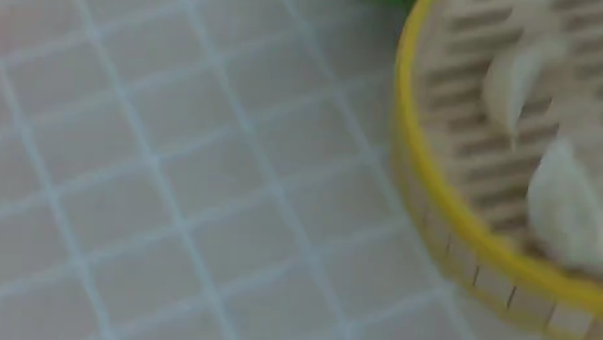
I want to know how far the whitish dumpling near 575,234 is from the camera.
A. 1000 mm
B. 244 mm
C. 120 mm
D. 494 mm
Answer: D
